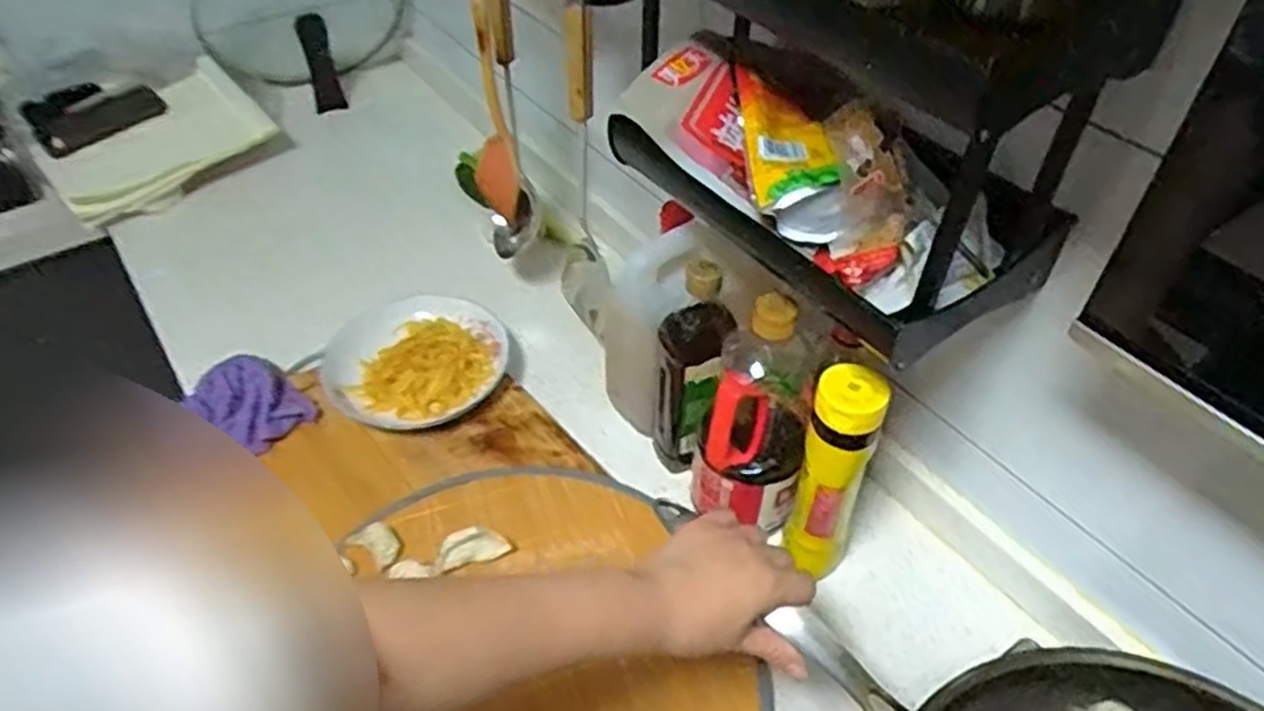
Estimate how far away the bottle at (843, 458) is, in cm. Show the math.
Endpoints: (863, 365), (803, 571)
Actual size ~ 17.8 cm
Size in pixels = sqrt((863 - 803)**2 + (571 - 365)**2) = 215 px
Focal length ~ 830 px
Distance from the camera = focal length * actual size / size in pixels = 830 * 17.8 / 215 = 68.7 cm
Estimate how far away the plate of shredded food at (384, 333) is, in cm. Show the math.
Endpoints: (319, 363), (507, 363)
Actual size ~ 20.8 cm
Size in pixels = 507 - 319 = 188 px
Distance from the camera = focal length * actual size / size in pixels = 830 * 20.8 / 188 = 91.8 cm
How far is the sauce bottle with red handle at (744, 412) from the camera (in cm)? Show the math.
Endpoints: (788, 296), (733, 514)
Actual size ~ 19.3 cm
Size in pixels = sqrt((788 - 733)**2 + (514 - 296)**2) = 225 px
Distance from the camera = focal length * actual size / size in pixels = 830 * 19.3 / 225 = 71.2 cm
